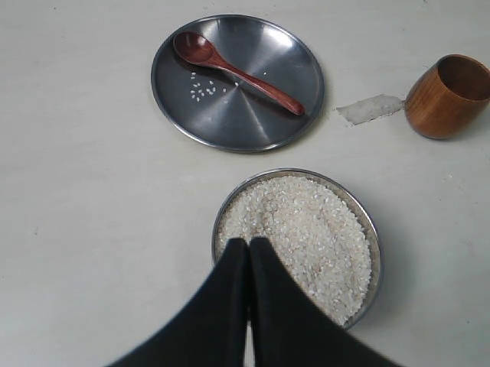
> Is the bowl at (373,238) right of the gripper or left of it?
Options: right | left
right
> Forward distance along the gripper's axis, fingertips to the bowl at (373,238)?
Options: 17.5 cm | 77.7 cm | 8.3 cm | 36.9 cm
17.5 cm
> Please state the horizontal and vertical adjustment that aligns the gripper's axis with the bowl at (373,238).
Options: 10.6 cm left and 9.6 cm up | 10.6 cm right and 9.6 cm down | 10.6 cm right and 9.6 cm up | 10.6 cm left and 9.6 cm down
10.6 cm right and 9.6 cm down
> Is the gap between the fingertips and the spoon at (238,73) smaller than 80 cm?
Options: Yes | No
Yes
